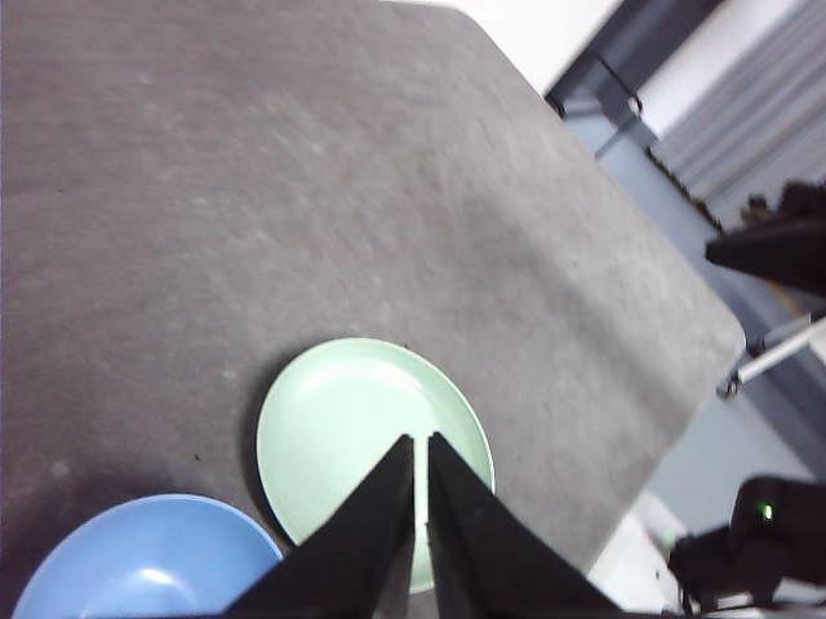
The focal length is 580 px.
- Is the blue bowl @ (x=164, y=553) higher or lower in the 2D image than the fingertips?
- lower
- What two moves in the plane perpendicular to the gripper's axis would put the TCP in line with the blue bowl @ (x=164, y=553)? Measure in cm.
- 15.3 centimetres left, then 18.6 centimetres down
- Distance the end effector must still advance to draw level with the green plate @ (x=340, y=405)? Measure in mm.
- 311 millimetres
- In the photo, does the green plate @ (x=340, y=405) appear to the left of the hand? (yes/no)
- yes
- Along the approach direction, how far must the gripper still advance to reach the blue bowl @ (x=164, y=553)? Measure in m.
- 0.170 metres
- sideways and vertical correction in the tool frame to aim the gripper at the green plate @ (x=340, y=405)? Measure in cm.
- 6.8 centimetres left, then 16.7 centimetres down
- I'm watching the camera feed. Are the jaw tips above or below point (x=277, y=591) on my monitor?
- above
